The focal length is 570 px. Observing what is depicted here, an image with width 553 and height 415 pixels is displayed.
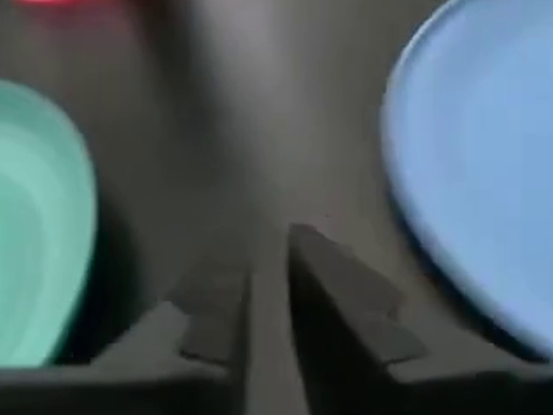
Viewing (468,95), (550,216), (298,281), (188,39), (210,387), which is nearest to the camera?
(210,387)

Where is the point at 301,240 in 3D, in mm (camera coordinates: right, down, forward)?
(4, 6, 102)

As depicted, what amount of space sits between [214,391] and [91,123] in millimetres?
314

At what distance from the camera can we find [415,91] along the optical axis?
0.28m

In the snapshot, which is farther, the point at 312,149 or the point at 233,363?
the point at 312,149

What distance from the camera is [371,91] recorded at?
319 mm

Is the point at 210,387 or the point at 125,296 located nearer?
the point at 210,387

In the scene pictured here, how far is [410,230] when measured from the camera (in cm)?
26.7

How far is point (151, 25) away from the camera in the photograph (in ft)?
1.26

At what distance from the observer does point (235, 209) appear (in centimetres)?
28.7

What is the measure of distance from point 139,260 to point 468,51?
0.20 meters

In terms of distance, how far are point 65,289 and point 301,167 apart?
0.13 m

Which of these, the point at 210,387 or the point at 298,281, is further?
the point at 298,281

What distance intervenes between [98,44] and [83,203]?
0.554 ft

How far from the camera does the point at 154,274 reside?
10.75 inches

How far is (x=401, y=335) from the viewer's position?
6.9 cm

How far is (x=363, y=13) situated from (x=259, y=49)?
6.9cm

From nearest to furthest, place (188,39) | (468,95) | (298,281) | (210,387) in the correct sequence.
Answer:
(210,387) < (298,281) < (468,95) < (188,39)

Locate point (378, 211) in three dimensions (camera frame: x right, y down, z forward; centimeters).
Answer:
(4.7, 0.1, 27.5)

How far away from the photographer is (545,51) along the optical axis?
30.3 cm

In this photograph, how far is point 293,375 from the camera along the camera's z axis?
0.781 ft

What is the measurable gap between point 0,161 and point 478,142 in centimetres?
25.8

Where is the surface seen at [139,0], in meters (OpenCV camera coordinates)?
(-0.103, -0.154, 0.406)
